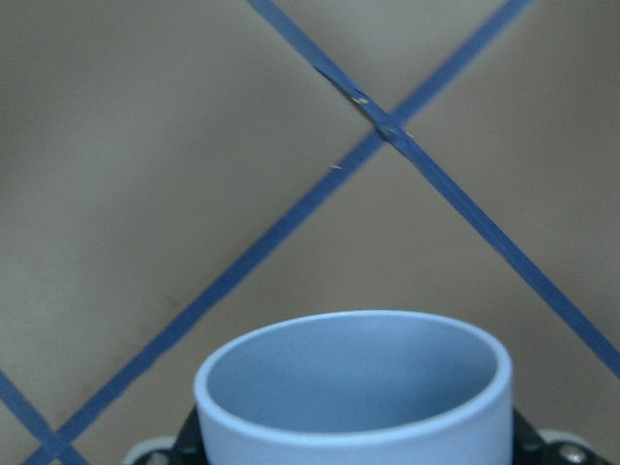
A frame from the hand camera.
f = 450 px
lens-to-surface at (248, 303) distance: 24 cm
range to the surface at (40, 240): 24 cm
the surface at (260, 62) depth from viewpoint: 25 cm
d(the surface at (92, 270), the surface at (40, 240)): 3 cm
